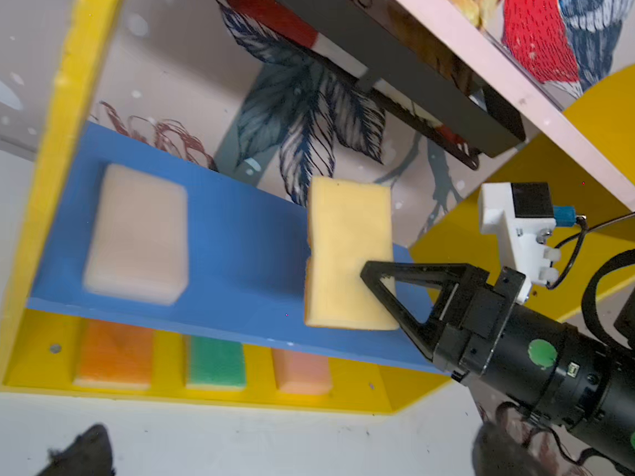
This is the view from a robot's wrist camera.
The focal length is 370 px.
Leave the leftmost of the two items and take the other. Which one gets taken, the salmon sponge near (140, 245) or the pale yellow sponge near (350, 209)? The pale yellow sponge.
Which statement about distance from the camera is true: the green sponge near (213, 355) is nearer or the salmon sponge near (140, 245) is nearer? The salmon sponge is nearer.
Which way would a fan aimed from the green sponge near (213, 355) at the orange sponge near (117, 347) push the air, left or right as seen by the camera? Left.
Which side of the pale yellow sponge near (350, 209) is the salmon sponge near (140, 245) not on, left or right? Right.
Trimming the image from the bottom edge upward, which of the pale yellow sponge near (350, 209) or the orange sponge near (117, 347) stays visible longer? The pale yellow sponge.
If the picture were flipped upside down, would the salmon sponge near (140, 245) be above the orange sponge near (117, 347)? No.
